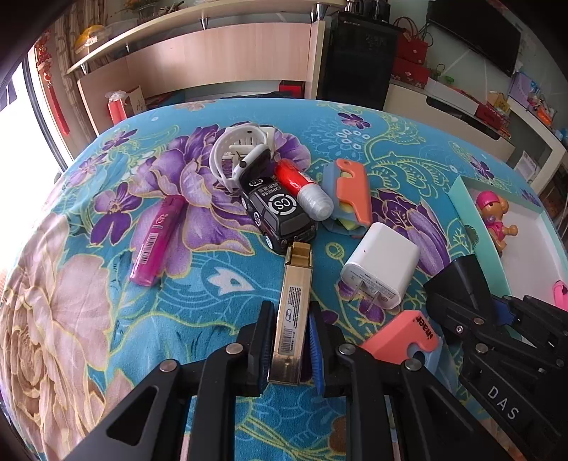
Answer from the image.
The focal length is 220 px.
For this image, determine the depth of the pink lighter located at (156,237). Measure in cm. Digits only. 13.8
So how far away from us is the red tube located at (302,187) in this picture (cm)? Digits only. 14.7
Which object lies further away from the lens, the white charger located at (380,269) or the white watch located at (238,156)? white watch
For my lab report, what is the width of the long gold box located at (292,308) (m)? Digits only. 0.015
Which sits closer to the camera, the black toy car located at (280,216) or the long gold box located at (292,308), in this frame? long gold box
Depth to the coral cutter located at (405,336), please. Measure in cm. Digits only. 10.0
